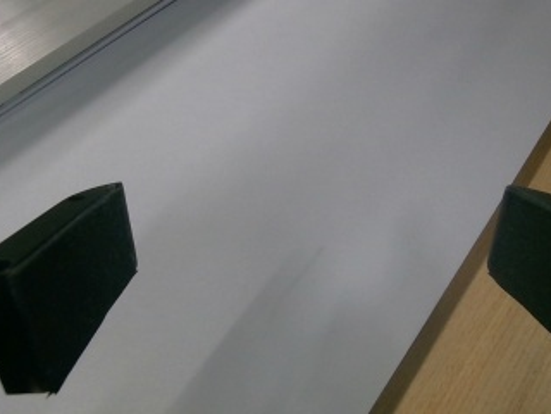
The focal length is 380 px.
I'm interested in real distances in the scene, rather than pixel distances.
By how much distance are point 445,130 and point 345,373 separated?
11.8 centimetres

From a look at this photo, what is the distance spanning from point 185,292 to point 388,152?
10.6cm

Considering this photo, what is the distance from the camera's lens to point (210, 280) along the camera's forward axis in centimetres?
14.6

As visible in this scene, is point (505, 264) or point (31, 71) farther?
point (31, 71)

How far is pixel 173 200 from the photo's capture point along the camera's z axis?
6.72 inches

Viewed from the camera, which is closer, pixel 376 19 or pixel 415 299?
pixel 415 299

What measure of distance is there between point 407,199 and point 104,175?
5.64 inches

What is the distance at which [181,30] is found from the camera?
0.822 feet

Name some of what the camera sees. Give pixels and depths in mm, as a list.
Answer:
- pale sheet (283, 128): 187 mm
- wooden strip (524, 344): 129 mm

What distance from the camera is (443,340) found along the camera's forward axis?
0.135 metres

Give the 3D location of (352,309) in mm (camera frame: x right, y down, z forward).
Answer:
(27, 36, 132)

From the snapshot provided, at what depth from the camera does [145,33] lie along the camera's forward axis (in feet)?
0.834

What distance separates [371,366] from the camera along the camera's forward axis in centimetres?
12.0

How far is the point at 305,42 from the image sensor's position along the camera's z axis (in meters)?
0.225

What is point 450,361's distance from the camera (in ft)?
0.429

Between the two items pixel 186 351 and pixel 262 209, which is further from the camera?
pixel 262 209

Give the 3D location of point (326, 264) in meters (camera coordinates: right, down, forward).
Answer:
(0.019, 0.022, 0.143)

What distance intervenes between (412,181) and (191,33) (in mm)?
177
